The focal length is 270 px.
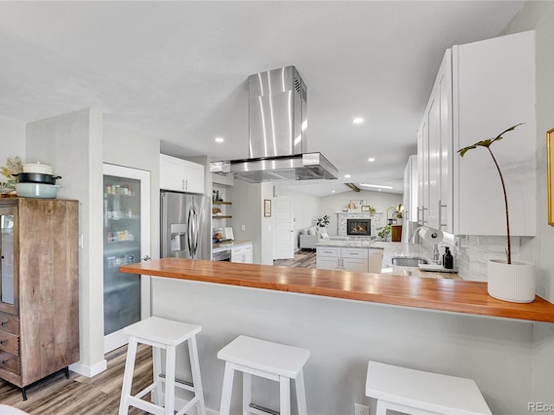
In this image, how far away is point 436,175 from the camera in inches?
65.7

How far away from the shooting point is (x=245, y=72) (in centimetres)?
188

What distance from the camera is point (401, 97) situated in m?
2.29

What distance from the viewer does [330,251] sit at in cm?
537

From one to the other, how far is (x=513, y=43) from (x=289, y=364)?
5.91 feet

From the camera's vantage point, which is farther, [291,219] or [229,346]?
[291,219]

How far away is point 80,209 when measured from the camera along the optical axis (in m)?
2.60

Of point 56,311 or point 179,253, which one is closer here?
point 56,311

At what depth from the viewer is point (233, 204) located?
6286 millimetres

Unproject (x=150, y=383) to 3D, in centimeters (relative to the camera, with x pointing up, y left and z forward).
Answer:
(-152, 109, 235)

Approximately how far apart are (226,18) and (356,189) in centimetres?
1112

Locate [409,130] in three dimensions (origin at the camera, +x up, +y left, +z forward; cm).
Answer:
(91, -155, 316)

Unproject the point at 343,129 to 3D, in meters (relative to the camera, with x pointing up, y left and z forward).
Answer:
(0.91, -0.78, 3.13)

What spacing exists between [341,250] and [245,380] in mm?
4001

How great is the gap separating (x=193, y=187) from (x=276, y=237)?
4919mm

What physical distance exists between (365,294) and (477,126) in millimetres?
955

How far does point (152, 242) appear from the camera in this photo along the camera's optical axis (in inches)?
133

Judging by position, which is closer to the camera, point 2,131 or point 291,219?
point 2,131

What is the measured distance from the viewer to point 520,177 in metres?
1.20

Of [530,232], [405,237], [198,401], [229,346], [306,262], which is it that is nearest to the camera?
[530,232]

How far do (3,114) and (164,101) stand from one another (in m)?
1.73

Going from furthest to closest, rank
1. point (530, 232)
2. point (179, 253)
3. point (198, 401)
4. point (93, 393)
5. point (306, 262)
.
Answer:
point (306, 262) → point (179, 253) → point (93, 393) → point (198, 401) → point (530, 232)

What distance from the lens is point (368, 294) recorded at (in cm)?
124
